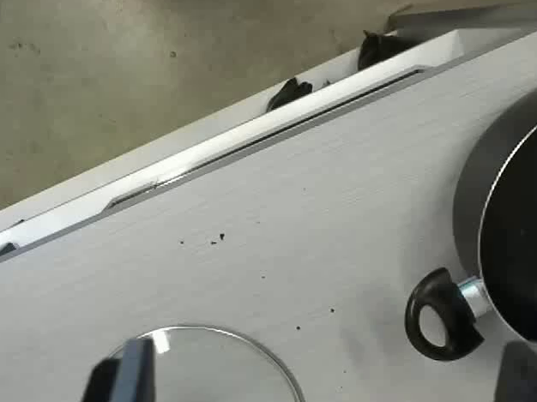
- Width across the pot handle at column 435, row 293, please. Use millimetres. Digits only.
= 57
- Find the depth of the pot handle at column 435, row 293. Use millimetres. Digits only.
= 533
